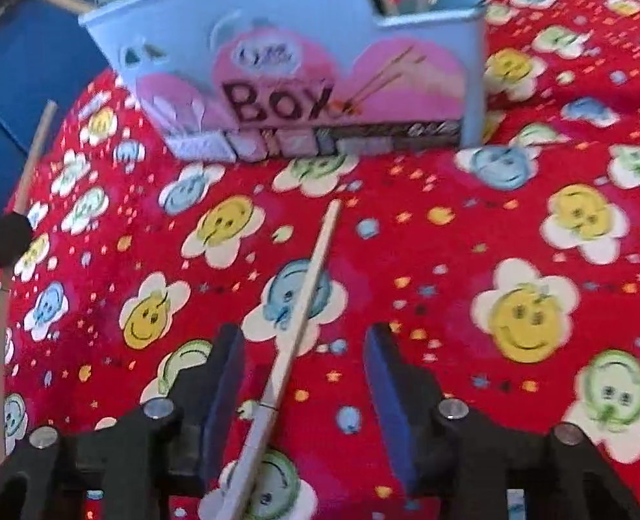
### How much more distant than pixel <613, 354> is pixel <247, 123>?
8.0 centimetres

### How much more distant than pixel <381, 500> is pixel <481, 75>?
4.0 centimetres

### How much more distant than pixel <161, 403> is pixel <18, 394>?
9.2 centimetres

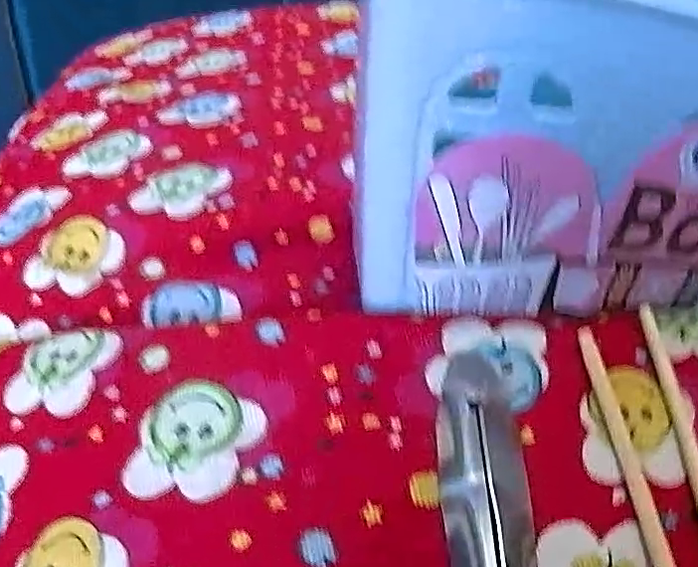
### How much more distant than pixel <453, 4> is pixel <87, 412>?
3.9 centimetres

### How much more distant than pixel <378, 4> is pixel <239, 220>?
10.3 centimetres

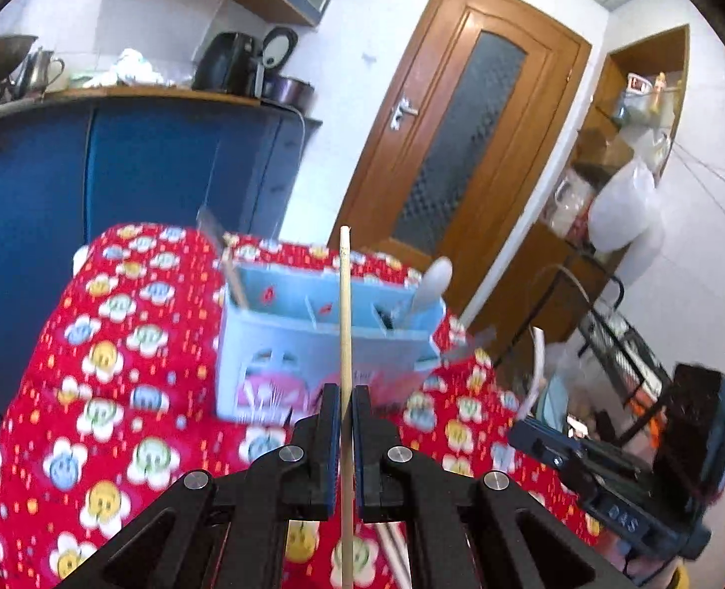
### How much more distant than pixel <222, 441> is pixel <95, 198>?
25.2 centimetres

